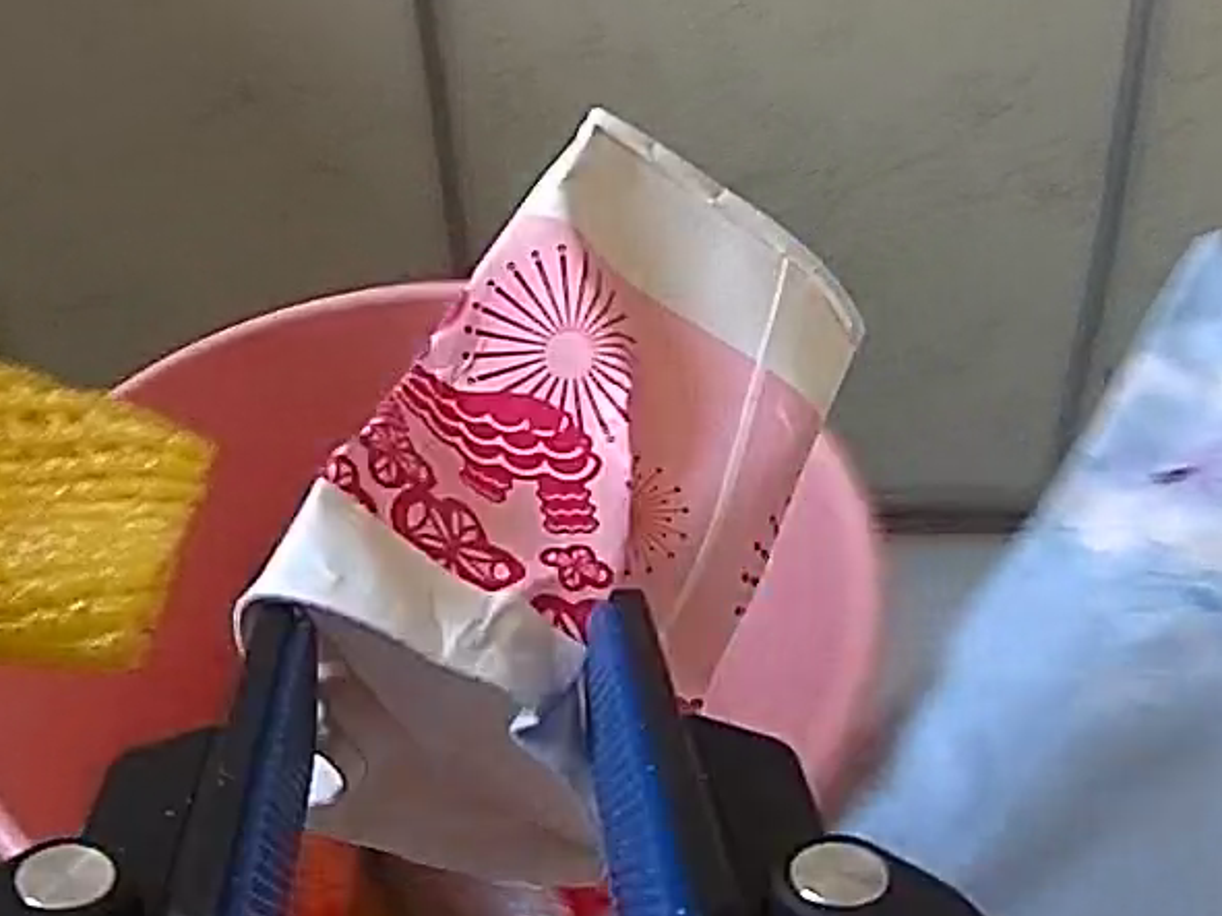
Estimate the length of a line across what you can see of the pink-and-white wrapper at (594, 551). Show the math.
Physical size ≈ 4.9 cm
Edge pixels: (374, 413), (729, 636)
Size in the image = √((729 - 374)² + (636 - 413)²) = 419 px
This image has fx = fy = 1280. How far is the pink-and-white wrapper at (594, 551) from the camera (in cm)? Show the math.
Depth = focal length × physical size / size in the image = 1280 × 4.9 / 419 = 15.0 cm
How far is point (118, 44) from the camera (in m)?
0.746
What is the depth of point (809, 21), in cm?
65.4
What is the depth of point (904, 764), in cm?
23.8
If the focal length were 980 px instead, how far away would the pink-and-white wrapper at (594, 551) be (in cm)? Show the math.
Depth = focal length × physical size / size in the image = 980 × 4.9 / 419 = 11.5 cm
